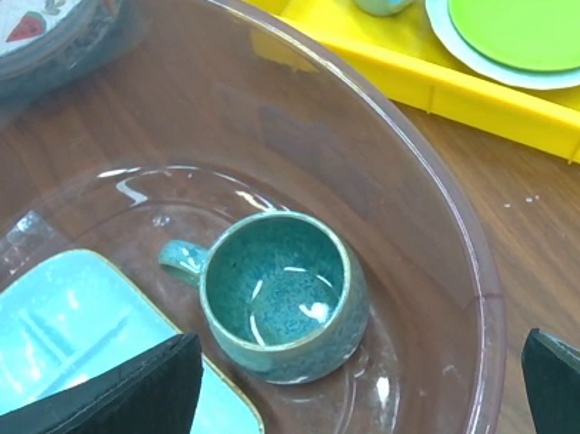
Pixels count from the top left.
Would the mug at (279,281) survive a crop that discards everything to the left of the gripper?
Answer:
No.
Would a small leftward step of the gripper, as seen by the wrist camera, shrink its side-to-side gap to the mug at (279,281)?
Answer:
Yes.
